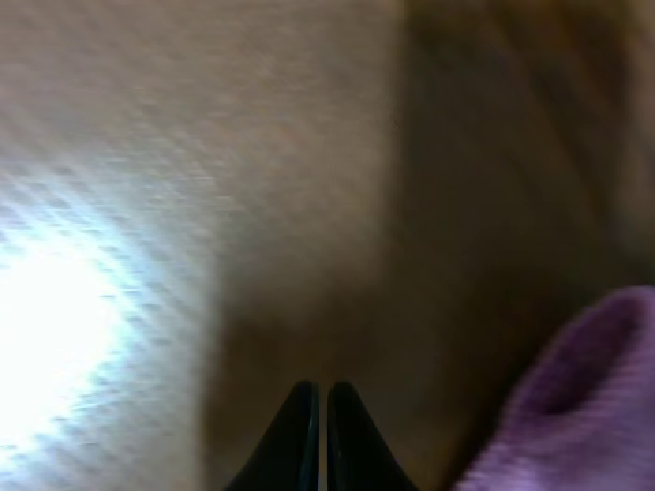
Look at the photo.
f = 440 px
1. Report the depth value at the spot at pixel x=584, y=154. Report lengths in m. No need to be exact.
Its depth is about 0.11 metres.
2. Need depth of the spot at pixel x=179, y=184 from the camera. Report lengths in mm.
It's 97 millimetres away.
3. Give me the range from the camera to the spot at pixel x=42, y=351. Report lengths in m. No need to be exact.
The camera is 0.10 metres from the spot at pixel x=42, y=351.
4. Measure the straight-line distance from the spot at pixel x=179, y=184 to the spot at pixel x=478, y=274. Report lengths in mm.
Around 75 millimetres, point to point.
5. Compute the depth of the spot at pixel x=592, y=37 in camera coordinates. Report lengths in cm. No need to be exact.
11 centimetres.
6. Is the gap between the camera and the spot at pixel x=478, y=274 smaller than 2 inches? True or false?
False.
